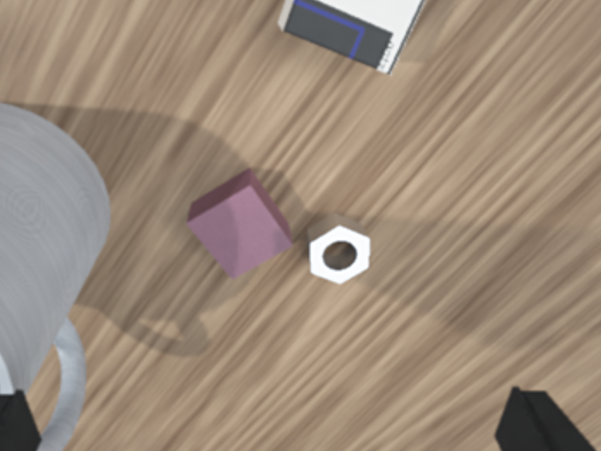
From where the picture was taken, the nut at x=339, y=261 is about 22.2 cm away.
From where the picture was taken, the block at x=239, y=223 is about 19.2 cm away.
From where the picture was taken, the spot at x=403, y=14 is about 15.3 cm away.
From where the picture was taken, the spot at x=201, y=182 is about 20.2 cm away.
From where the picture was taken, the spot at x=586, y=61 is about 19.6 cm away.
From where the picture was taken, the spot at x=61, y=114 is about 18.3 cm away.
